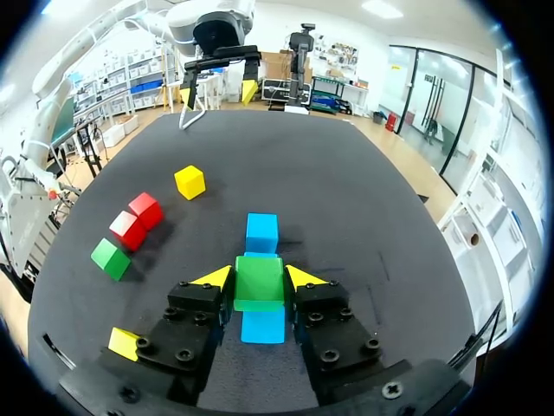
The distance between the camera and the surface at (352, 304) comes out to six inches.
Along the camera's viewing axis, the surface at (390, 217) is nine inches out.
The surface at (269, 354) and the surface at (157, 104) are one hundred eighty-nine inches apart.
The depth at the surface at (157, 104) is one hundred thirty-two inches.
Straight-line distance, the surface at (352, 304) to the surface at (164, 84): one hundred eighty-three inches.
The distance between the camera and the surface at (269, 354) comes out to four inches.
The direct distance between the surface at (249, 224) and the surface at (390, 217) works out to nine inches.
